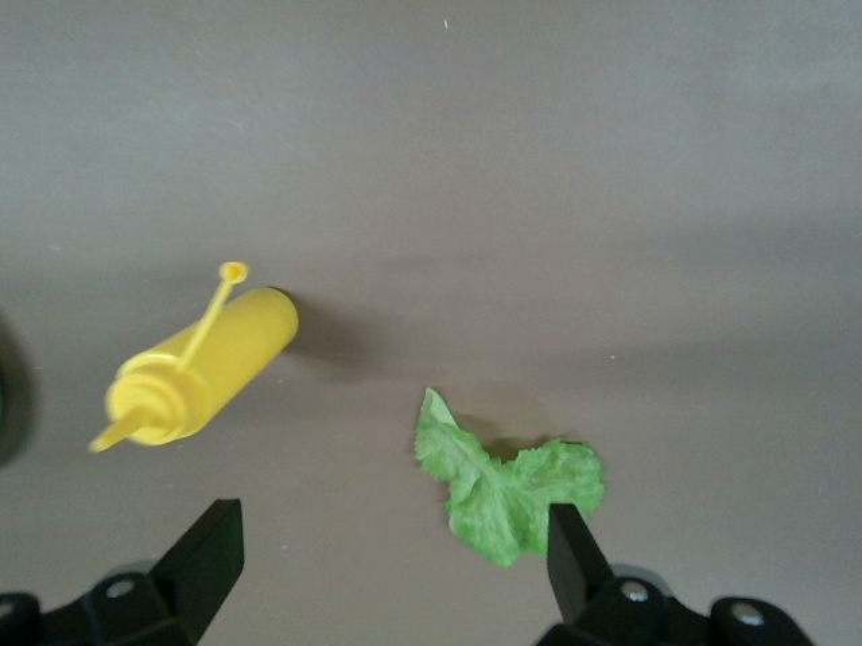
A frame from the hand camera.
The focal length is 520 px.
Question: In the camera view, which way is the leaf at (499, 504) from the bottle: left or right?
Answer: Right

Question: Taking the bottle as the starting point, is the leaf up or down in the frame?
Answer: Down

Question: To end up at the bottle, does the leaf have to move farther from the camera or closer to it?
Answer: Closer

